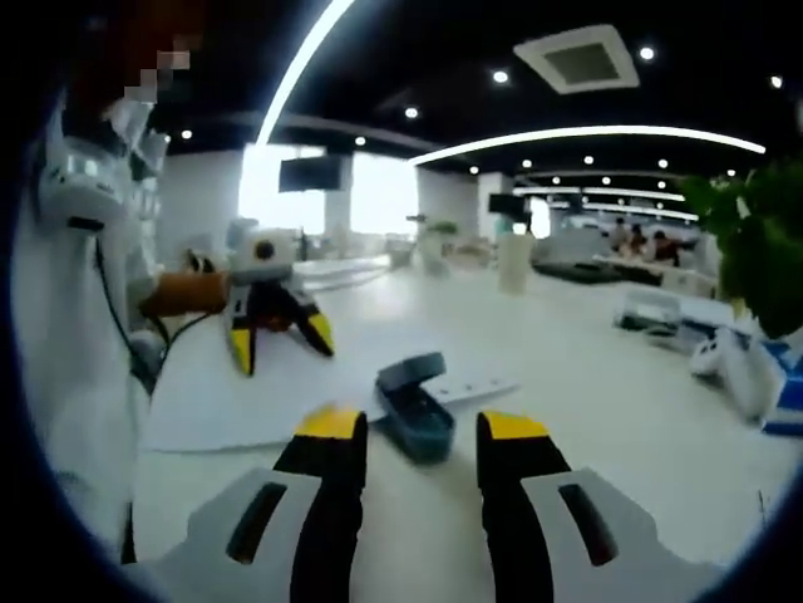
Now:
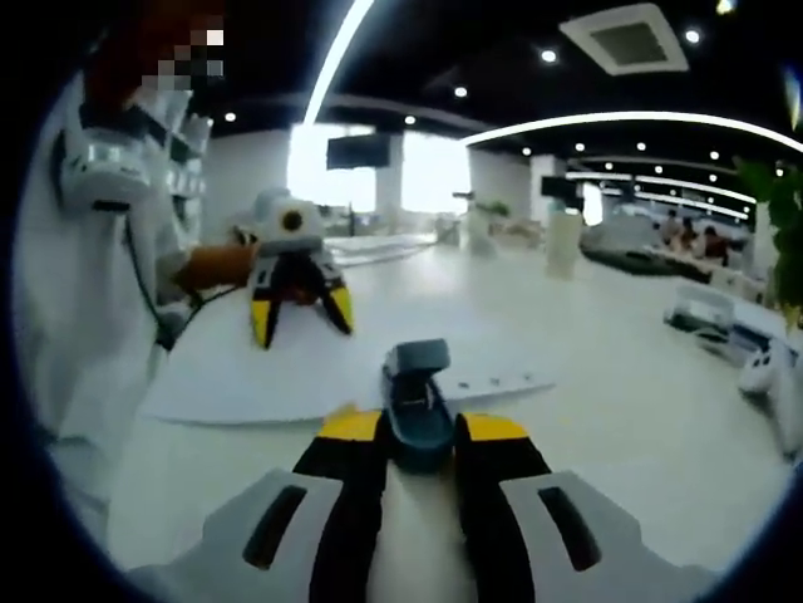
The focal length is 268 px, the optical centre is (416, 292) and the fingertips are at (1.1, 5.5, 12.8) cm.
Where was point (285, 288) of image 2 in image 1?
[258, 316]
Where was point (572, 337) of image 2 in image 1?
[530, 345]
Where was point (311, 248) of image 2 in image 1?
[281, 276]
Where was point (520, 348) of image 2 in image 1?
[484, 358]
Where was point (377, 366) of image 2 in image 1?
[366, 384]
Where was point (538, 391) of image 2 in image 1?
[504, 393]
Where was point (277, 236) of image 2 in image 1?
[250, 265]
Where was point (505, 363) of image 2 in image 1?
[474, 371]
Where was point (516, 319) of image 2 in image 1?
[477, 334]
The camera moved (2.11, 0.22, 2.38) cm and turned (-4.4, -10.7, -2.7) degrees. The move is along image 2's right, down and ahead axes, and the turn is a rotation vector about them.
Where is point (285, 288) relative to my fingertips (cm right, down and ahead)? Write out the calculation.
Same point in image 1: (258, 316)
Lens distortion: too large to triangulate
Depth ≈ 29.8 cm
Right of the camera ≈ -16.0 cm
Down from the camera ≈ -0.5 cm
Offset = (right, down, depth) − fingertips = (-16.0, -0.5, 29.8) − (1.1, 5.5, 12.8) = (-17.1, -6.0, 17.0) cm
Between the fingers? no
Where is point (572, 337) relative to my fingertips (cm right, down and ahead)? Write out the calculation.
Same point in image 1: (530, 345)
Lens distortion: too large to triangulate
Depth ≈ 22.9 cm
Right of the camera ≈ 15.4 cm
Down from the camera ≈ 4.4 cm
Offset = (right, down, depth) − fingertips = (15.4, 4.4, 22.9) − (1.1, 5.5, 12.8) = (14.3, -1.1, 10.1) cm
Between the fingers? no
